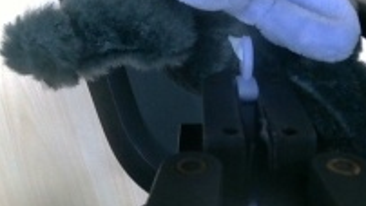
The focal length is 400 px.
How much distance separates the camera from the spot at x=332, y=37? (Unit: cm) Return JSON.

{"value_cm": 8.3}

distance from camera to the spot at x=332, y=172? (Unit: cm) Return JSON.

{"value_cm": 6.8}

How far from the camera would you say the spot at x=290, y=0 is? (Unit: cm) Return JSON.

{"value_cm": 8.3}

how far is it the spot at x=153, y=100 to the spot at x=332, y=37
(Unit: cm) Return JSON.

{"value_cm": 21.4}

